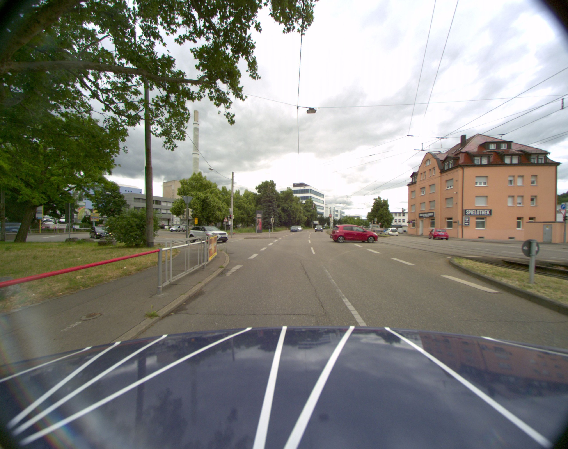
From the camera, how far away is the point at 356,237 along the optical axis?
16.0 m

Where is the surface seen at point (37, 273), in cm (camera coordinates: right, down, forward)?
(-746, 141, 601)

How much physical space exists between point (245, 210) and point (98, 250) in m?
56.8

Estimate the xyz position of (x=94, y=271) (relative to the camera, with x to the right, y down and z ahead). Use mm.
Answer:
(-6064, 1420, 6352)

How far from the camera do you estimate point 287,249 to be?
47.7 ft

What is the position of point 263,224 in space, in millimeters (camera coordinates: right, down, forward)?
(-5312, -590, 49672)

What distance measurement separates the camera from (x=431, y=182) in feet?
127

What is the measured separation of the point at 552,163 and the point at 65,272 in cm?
5539

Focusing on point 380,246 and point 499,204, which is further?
point 499,204

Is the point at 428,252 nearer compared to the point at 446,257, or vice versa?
the point at 446,257

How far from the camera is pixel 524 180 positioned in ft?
103

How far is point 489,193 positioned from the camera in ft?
105

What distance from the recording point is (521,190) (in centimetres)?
3148

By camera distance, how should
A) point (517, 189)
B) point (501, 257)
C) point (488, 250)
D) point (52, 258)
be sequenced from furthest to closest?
point (517, 189) → point (488, 250) → point (501, 257) → point (52, 258)

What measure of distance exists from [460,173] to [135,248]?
1730 inches

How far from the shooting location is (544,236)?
2359 centimetres

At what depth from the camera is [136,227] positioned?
1306 cm

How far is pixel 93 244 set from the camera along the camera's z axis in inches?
686

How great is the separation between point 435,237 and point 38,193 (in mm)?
40298

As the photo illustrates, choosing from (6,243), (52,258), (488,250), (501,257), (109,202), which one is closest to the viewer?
(52,258)

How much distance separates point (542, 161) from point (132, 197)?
99.8 m

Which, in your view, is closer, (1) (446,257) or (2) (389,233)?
(1) (446,257)

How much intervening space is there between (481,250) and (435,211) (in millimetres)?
26870
